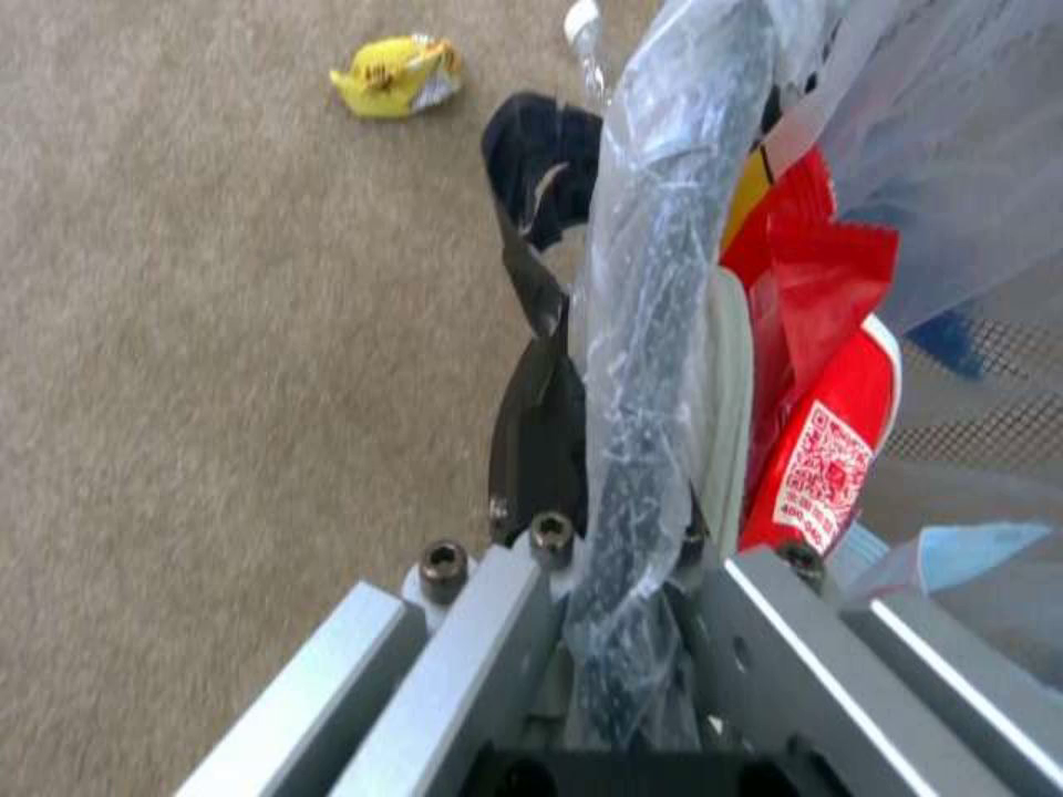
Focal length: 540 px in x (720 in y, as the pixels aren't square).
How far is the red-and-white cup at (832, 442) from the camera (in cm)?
15.5
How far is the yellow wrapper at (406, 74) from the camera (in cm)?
40.0
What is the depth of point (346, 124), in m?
0.420
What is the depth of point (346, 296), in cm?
37.7
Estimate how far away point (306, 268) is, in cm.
37.9
